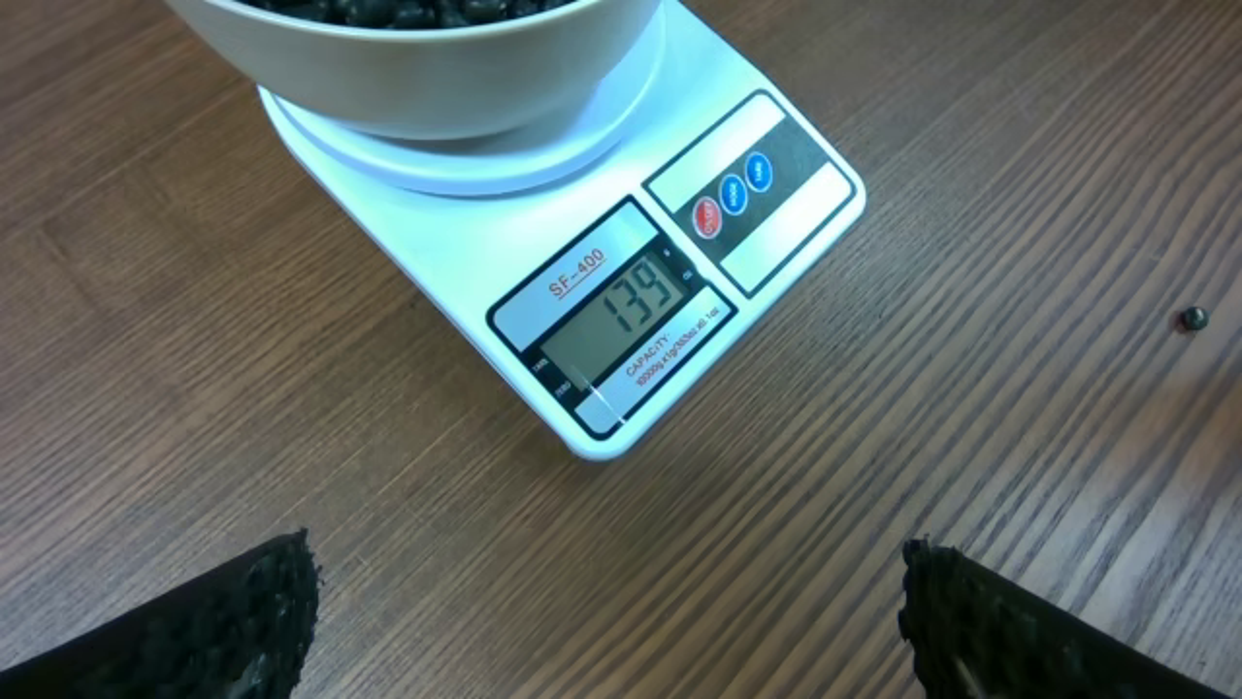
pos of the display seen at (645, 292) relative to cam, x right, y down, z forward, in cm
[0.7, -2.0, 21.3]
